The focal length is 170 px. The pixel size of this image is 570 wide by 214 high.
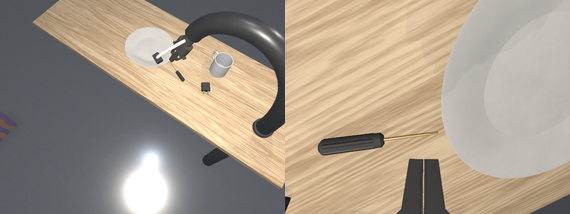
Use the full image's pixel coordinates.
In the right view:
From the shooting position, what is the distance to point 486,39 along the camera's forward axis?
6.07 inches

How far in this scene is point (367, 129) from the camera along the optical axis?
183 mm

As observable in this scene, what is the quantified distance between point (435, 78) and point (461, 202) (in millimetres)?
215

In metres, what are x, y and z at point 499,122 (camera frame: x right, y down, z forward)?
(0.091, 0.020, 0.210)

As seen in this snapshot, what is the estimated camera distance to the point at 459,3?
0.485 ft

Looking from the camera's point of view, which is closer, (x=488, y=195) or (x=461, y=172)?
(x=461, y=172)

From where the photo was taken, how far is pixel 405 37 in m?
0.151

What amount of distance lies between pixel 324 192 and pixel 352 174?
44mm

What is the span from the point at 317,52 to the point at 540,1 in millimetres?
205

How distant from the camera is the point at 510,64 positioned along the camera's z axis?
7.04 inches

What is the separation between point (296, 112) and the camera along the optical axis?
0.161m

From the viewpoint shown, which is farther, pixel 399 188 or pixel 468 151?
pixel 399 188

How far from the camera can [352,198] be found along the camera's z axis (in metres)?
0.222

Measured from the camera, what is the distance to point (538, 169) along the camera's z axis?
23.8 cm

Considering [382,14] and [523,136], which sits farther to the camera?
[523,136]

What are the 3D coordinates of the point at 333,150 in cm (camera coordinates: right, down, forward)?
(-9.5, 4.4, 16.7)

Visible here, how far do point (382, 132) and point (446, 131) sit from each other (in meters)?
0.072
